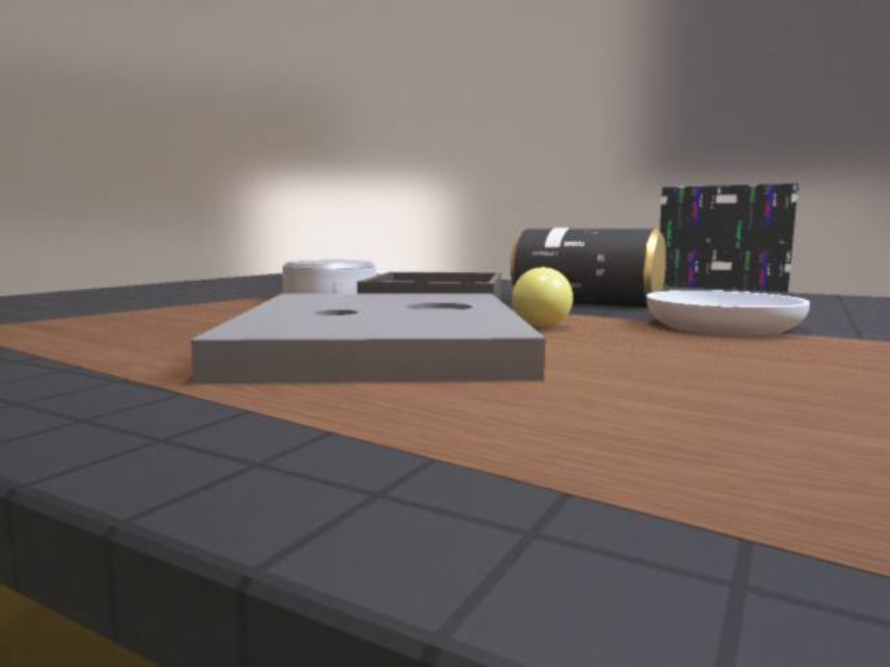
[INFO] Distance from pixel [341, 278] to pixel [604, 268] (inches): 8.8
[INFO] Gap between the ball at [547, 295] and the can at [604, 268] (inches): 3.9
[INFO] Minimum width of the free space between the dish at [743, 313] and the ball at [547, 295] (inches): 2.1
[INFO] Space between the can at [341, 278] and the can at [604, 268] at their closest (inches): 4.9
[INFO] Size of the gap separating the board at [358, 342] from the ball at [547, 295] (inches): 0.4
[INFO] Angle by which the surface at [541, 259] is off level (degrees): 77
